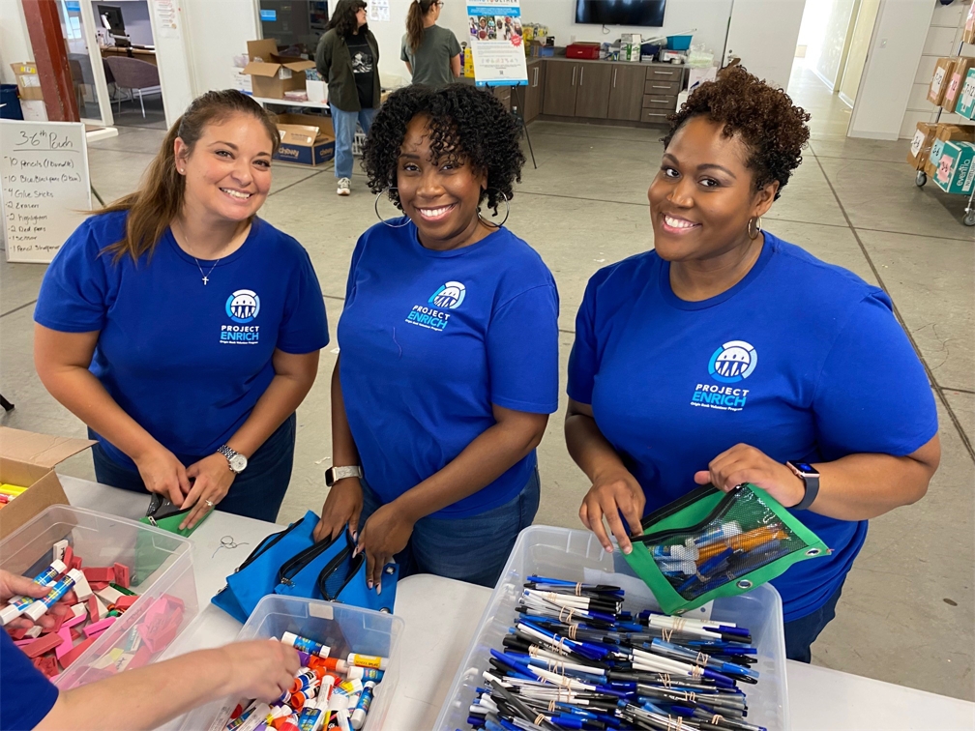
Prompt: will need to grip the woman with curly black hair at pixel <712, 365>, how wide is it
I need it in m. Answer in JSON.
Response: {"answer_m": 0.46}

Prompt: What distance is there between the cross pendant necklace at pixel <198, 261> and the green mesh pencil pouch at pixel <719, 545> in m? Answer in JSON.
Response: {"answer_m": 0.96}

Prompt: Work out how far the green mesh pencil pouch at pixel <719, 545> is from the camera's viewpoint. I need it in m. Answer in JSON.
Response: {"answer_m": 1.18}

